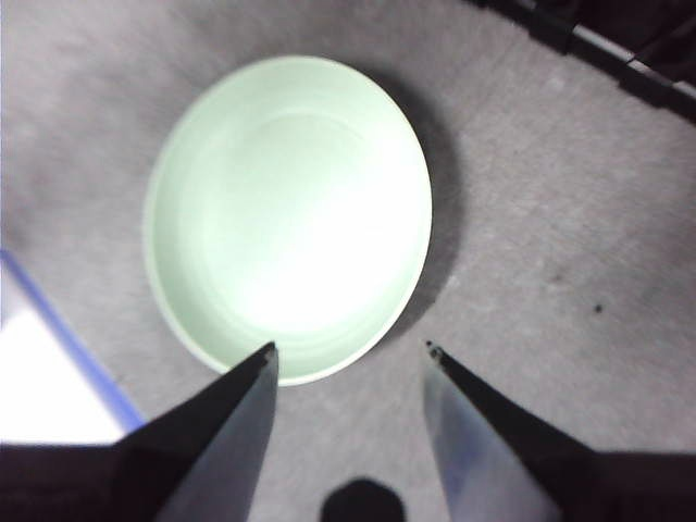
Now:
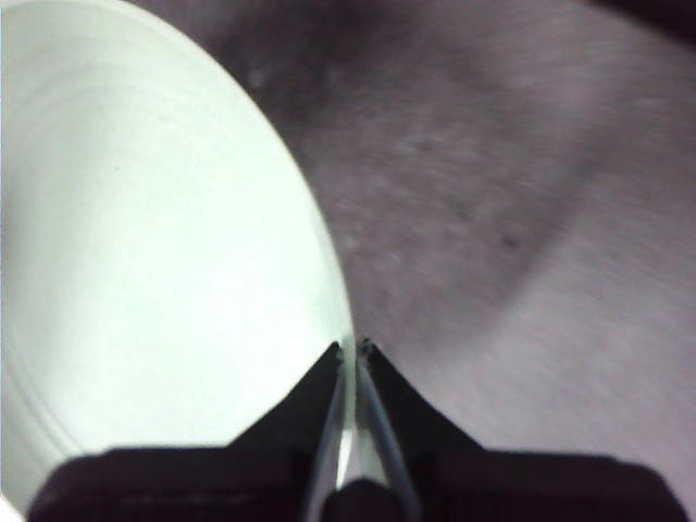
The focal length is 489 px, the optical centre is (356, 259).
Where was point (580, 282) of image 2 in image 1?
[660, 357]
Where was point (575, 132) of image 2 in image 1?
[676, 225]
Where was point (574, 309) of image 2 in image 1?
[651, 382]
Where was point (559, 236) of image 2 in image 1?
[647, 312]
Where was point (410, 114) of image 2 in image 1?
[529, 183]
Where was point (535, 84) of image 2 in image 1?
[646, 178]
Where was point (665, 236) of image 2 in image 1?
out of view
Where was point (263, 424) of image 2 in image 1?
on the gripper
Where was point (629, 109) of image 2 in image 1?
out of view
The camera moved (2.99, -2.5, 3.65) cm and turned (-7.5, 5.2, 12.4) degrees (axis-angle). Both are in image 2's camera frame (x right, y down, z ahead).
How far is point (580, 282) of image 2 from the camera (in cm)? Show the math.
Same point in image 1: (660, 357)
Lens distortion: small
Corrected for the turn = (660, 357) rotated by (7.5, -5.2, -12.4) degrees = (606, 230)
Parallax in y = 230 - 282 = -52 px
Pixels from centre = 230 - 259 = -29 px
Depth = (focal length · move down - pixels from centre · move ahead) / parallax = (489 · (-2.5) - (-29) · 3.65) / (-52) = (-1222.5 - (-105.85)) / (-52) = -1116.65 / (-52) = 21.5 cm
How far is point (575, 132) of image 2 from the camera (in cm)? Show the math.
Same point in image 1: (676, 225)
Lens distortion: small
Corrected for the turn = (676, 225) rotated by (7.5, -5.2, -12.4) degrees = (603, 102)
Parallax in y = 102 - 132 = -30 px
Pixels from centre = 102 - 259 = -157 px
Depth = (focal length · move down - pixels from centre · move ahead) / parallax = (489 · (-2.5) - (-157) · 3.65) / (-30) = (-1222.5 - (-573.05)) / (-30) = -649.45 / (-30) = 21.6 cm
